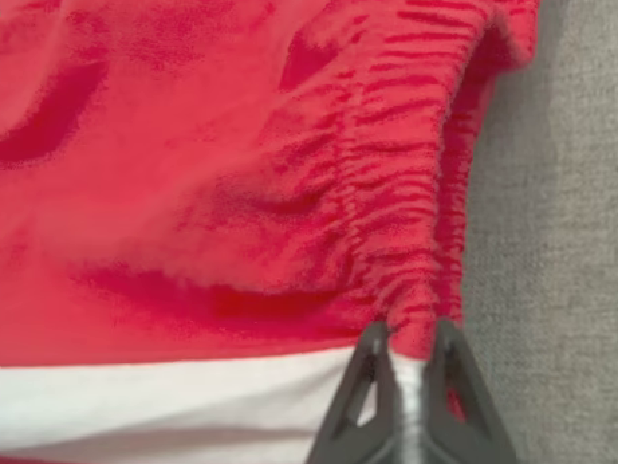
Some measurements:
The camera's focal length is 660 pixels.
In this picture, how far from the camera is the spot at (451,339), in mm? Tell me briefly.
Roughly 92 millimetres from the viewpoint.
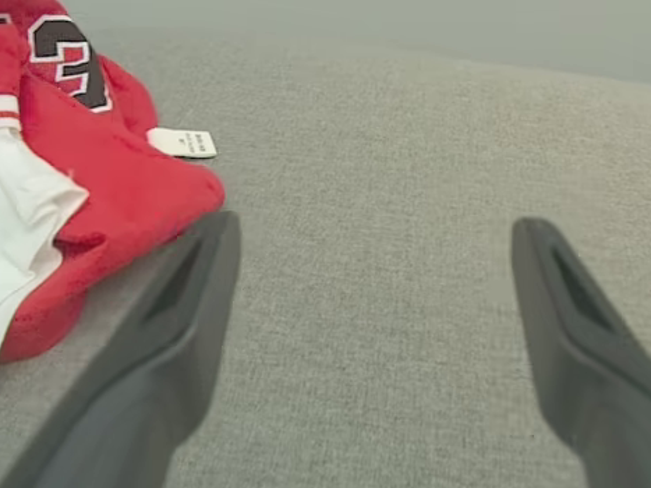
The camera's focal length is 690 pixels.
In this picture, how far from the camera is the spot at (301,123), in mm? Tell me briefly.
Roughly 368 millimetres from the viewpoint.
